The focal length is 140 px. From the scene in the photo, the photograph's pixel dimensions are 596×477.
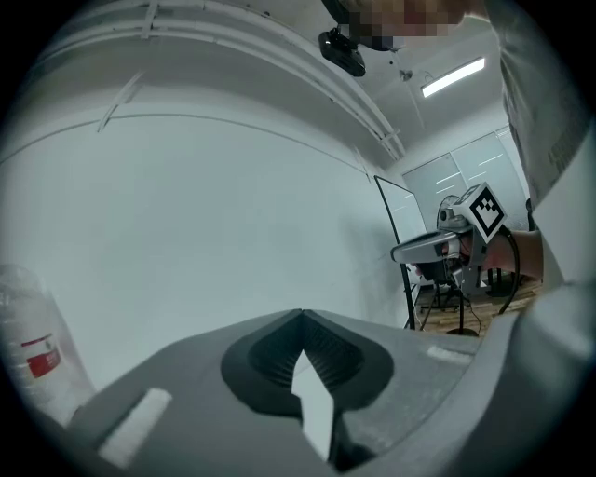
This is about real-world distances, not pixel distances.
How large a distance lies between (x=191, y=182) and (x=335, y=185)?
101.4cm

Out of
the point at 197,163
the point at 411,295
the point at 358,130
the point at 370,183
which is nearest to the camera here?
the point at 197,163

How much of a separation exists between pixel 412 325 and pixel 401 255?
1.086m

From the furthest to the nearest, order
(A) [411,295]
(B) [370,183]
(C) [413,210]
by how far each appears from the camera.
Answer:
(B) [370,183] → (C) [413,210] → (A) [411,295]

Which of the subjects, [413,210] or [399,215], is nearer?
[399,215]

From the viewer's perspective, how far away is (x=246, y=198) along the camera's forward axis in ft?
1.997

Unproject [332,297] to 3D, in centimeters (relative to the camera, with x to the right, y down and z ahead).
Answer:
(19.3, 34.3, 77.0)

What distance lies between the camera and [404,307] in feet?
4.795

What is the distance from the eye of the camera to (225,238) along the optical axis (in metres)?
0.513

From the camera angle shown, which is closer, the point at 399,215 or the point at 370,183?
the point at 399,215

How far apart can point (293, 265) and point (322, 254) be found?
215mm

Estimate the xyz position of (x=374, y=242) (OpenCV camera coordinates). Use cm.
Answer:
(74.4, 3.9, 129.4)

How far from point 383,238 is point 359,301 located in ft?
2.927

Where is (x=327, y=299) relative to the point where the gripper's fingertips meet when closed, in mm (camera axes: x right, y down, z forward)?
(147, 288, 634)

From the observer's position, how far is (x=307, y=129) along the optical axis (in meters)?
1.159

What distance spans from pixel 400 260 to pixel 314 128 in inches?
63.57

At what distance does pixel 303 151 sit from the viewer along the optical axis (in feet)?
3.248

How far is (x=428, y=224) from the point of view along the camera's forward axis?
2355 mm

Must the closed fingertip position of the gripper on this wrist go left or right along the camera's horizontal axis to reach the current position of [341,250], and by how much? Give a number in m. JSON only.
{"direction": "right", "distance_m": 0.274}

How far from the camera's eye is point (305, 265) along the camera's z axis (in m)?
0.717

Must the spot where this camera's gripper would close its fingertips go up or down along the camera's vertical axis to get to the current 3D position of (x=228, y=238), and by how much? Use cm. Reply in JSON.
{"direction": "up", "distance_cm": 5.3}

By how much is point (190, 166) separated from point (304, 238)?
0.653 meters

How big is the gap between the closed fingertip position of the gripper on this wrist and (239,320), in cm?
49.3

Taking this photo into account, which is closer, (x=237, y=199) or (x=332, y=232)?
(x=237, y=199)

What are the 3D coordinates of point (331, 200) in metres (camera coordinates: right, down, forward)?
(0.242, -0.285, 1.018)

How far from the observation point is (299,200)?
31.95 inches

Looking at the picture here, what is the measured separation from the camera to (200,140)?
52.1 centimetres
